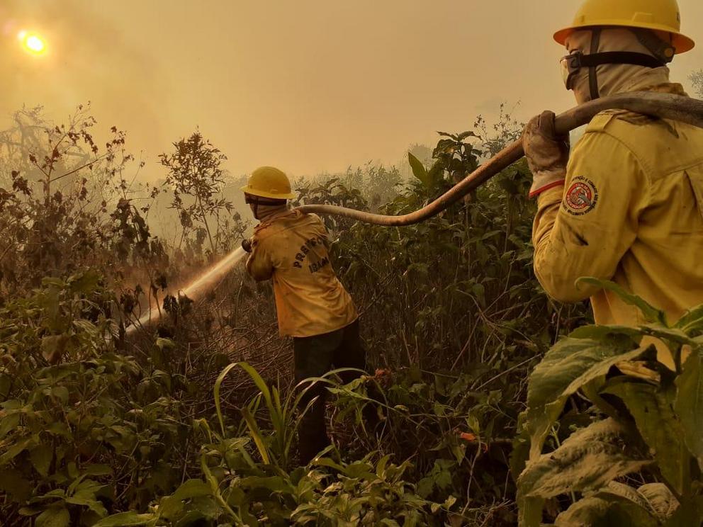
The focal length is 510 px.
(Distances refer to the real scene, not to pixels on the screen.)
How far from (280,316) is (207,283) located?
2.67 m

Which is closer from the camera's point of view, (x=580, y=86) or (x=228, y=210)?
(x=580, y=86)

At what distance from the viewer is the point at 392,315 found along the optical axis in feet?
13.8

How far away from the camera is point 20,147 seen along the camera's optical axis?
21172 mm

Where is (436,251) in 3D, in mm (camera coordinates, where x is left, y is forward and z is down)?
(-615, 3660, -84)

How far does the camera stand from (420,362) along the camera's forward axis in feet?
11.4

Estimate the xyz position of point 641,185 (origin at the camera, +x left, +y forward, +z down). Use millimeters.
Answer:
(-741, 1298, -198)

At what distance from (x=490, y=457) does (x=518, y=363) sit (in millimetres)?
665

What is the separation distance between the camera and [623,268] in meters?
1.40

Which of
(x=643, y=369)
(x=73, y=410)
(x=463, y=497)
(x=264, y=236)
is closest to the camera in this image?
(x=643, y=369)

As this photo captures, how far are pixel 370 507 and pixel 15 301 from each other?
2.07 meters

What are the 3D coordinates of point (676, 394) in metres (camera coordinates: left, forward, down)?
(-0.38, 0.60, 0.15)

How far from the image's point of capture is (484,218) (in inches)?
134

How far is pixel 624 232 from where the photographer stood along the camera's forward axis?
132 cm

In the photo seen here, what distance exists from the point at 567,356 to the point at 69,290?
239 centimetres

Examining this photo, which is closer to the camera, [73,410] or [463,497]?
[73,410]

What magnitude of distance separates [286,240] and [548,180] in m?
2.26

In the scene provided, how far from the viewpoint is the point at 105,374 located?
2.20 metres

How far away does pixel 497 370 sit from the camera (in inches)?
117

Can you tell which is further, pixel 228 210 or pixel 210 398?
pixel 228 210

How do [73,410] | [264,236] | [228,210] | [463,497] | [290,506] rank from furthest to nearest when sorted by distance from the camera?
[228,210] > [264,236] > [463,497] > [73,410] > [290,506]

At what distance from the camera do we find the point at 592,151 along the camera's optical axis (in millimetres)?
1336

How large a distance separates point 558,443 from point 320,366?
89.5 inches
